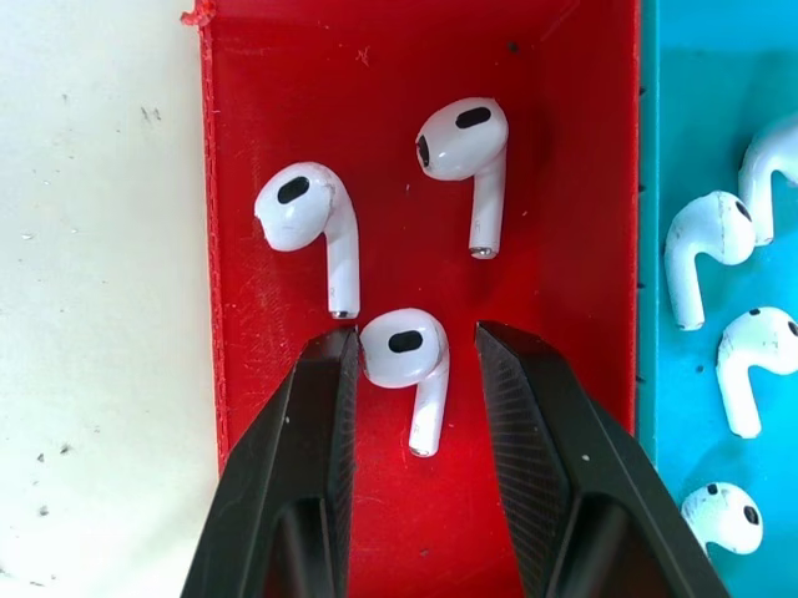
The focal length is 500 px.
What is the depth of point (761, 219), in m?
0.120
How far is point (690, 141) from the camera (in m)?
0.119
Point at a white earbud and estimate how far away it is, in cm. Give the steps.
Location: (303, 204)
Endpoints: (285, 169), (352, 318)
Apparent size = √((352 − 285)² + (318 − 169)²) = 163 px
Physical size ≈ 3.4 cm
Distance from the camera = focal length × physical size ÷ apparent size = 500 × 3.4 ÷ 163 = 10.4 cm
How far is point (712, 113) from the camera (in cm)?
12.0
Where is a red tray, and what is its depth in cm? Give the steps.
Location: (333, 84)
Endpoints: (213, 299), (635, 299)
Apparent size = 635 − 213 = 422 px
Physical size ≈ 8.7 cm
Distance from the camera = focal length × physical size ÷ apparent size = 500 × 8.7 ÷ 422 = 10.3 cm
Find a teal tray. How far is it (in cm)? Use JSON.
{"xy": [718, 80], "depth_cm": 12.0}
